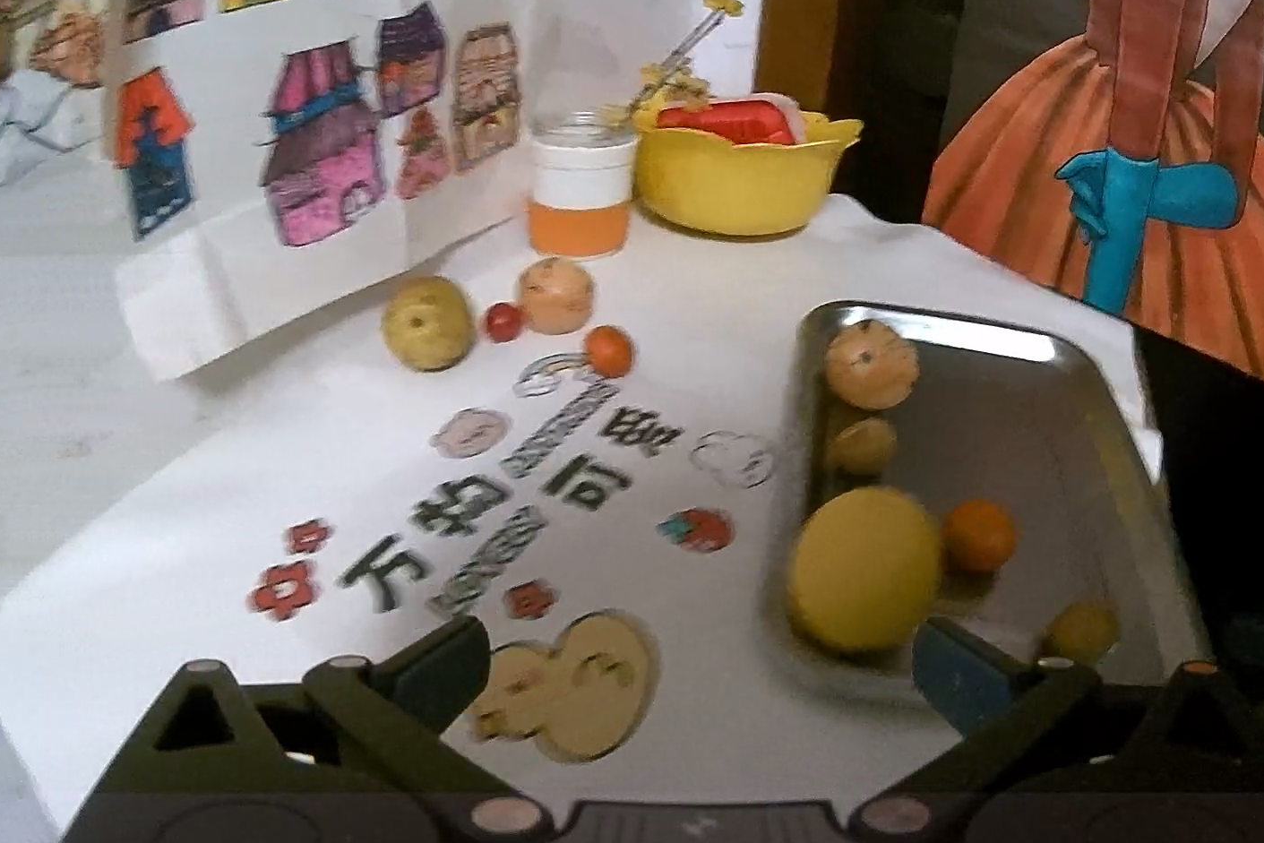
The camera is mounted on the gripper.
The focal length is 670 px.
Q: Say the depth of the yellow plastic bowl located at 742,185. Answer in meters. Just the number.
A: 0.486
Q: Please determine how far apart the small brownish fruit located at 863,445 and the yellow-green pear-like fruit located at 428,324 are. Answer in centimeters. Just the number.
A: 23.2
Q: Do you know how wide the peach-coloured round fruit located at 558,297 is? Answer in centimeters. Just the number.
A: 4.7
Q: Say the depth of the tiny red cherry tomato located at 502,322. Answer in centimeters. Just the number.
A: 38.1
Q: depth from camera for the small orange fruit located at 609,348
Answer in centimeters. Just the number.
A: 35.6
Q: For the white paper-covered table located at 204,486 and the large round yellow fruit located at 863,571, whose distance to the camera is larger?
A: white paper-covered table
